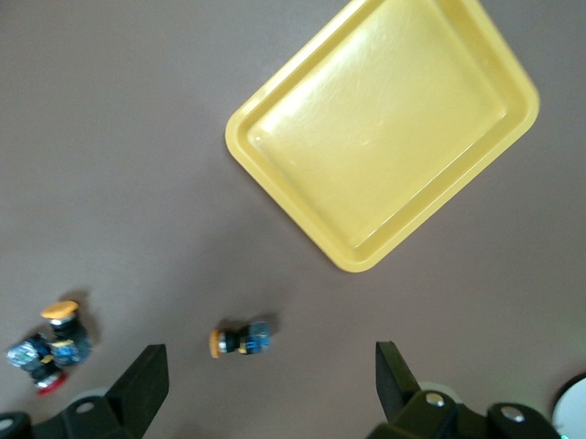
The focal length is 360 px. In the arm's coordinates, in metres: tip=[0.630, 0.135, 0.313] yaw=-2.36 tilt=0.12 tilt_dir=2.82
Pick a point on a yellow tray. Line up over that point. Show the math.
Yellow tray: at (407, 93)
Spot straight below the gripper: (271, 213)
Error right in the image ~ 0.178 m
Error up in the image ~ 0.151 m
Image right, in the arm's axes = (cos(yaw), sin(yaw)) = (cos(-2.36), sin(-2.36)) = (-0.710, -0.704)
Image up, in the arm's axes = (-sin(yaw), cos(yaw)) = (0.704, -0.710)
Move = error right * image right + error up * image up = 0.178 * (-0.710, -0.704) + 0.151 * (0.704, -0.710) = (-0.020, -0.233) m
New position = tip + move = (0.630, 0.135) + (-0.020, -0.233) = (0.610, -0.098) m
Length of the move = sqrt((-0.020)**2 + (-0.233)**2) = 0.234 m
Lined up to begin with (within 0.02 m)? 0.234 >= 0.02, so no
